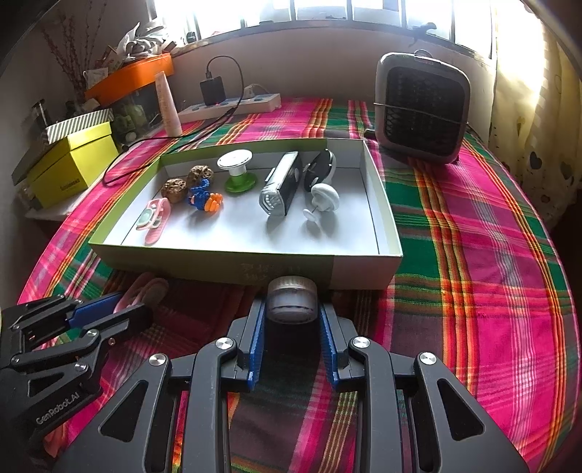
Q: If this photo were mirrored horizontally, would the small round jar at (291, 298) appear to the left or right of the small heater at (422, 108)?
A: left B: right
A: B
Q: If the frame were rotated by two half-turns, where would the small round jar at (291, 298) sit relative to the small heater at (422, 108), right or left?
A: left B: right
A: A
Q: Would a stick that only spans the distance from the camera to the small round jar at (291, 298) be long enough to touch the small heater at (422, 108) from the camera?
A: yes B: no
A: B
